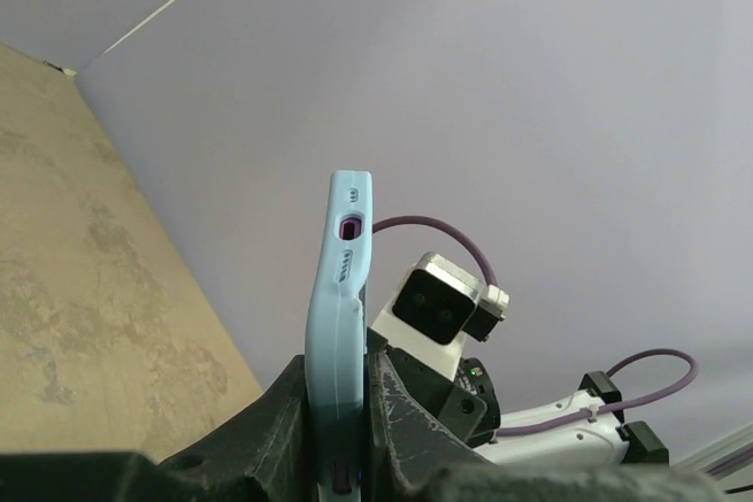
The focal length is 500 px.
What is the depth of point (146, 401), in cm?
50.1
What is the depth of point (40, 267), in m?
0.471
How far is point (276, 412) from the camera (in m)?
0.095
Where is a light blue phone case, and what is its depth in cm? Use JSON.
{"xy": [337, 309], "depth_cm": 10.3}
